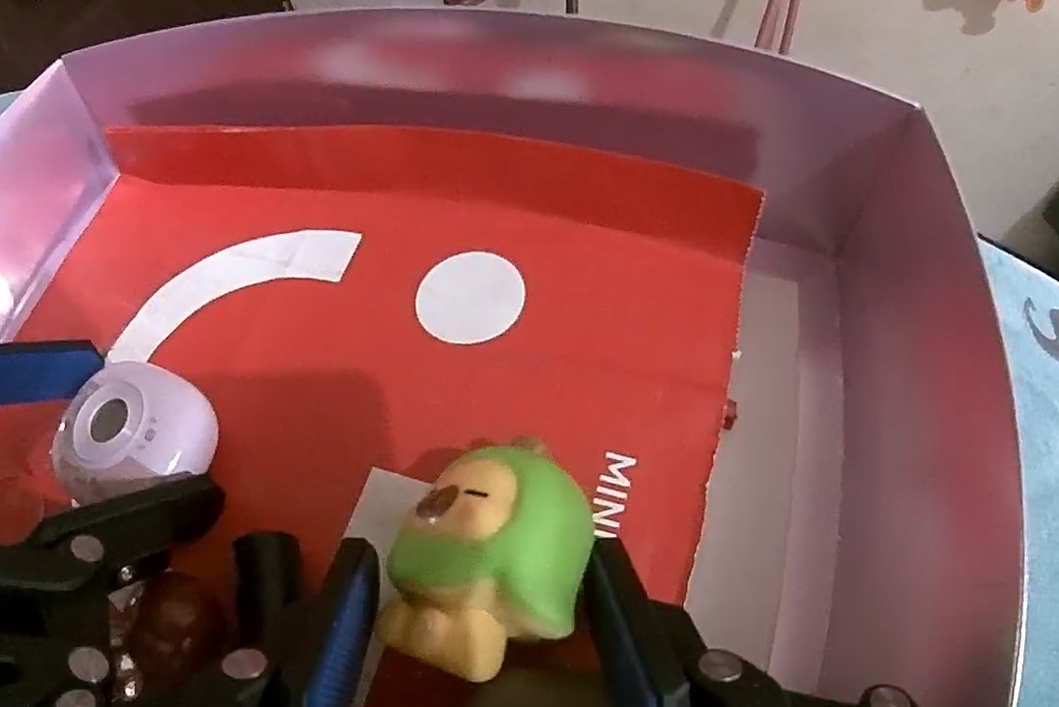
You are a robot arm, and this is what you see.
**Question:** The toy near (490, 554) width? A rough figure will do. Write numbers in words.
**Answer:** three centimetres

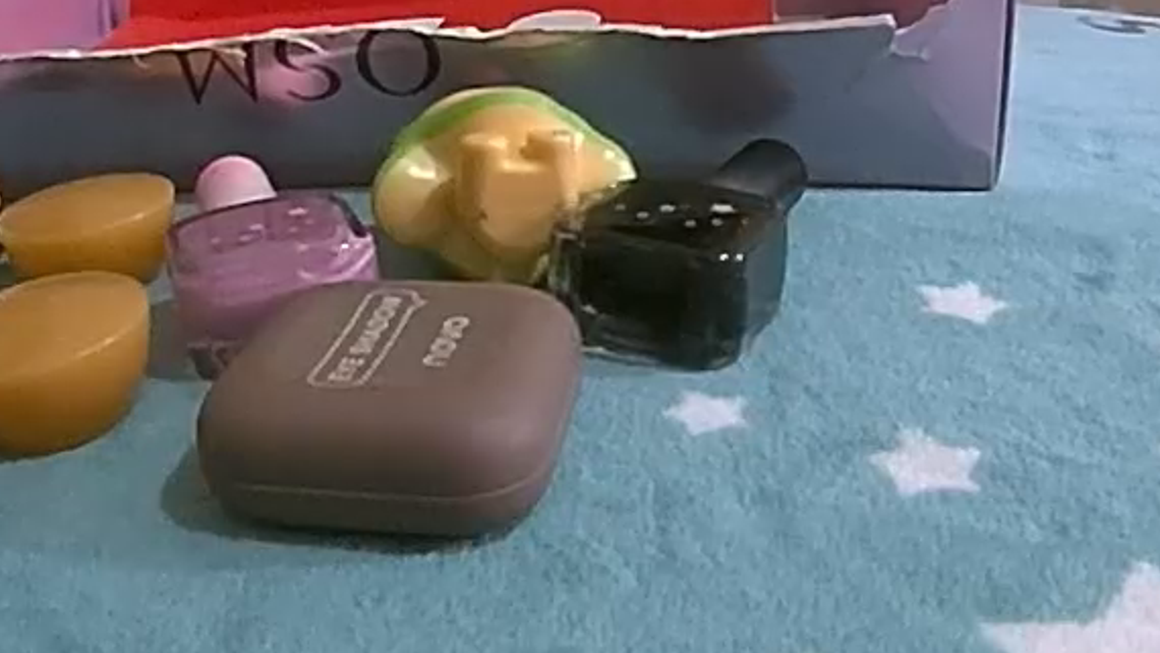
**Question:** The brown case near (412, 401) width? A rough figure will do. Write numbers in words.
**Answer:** five centimetres

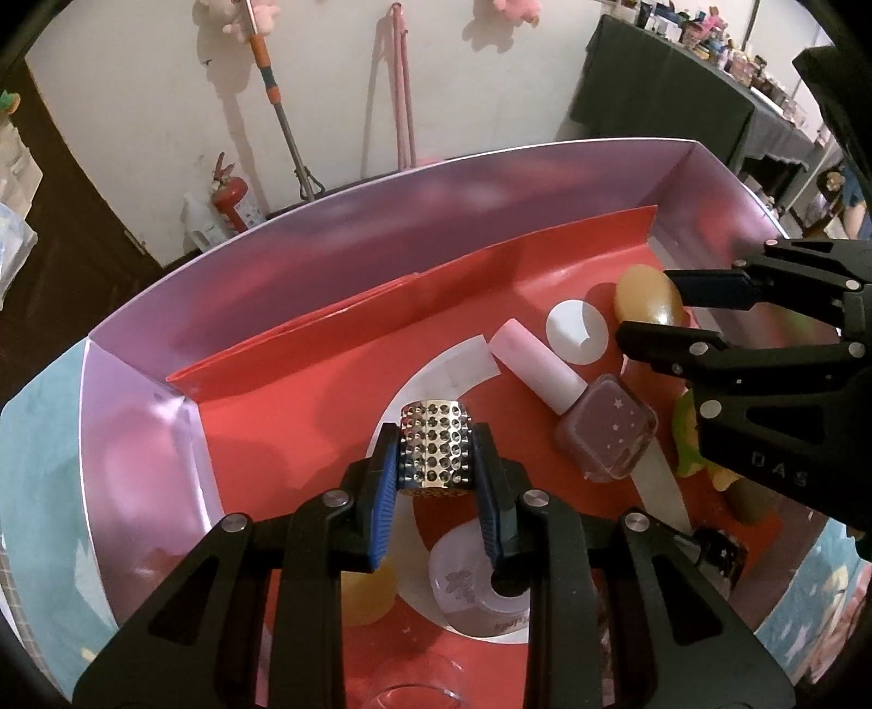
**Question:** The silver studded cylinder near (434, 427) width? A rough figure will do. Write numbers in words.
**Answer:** two centimetres

